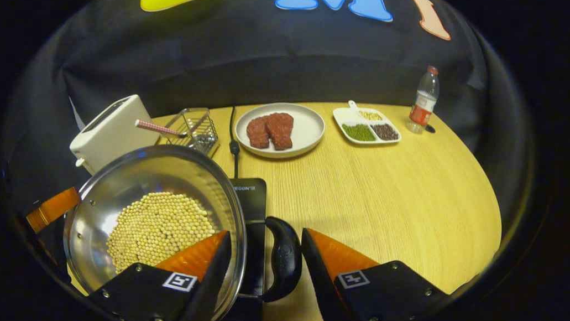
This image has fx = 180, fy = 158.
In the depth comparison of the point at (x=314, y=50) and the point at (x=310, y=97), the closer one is the point at (x=314, y=50).
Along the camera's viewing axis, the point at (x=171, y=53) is 32.5 centimeters out.
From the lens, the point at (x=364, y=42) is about 36.4 centimeters away.
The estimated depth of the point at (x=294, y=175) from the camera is 32.1 centimeters.
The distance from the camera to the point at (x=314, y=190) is 29.4 centimeters.
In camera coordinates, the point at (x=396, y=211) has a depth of 24.7 centimeters.
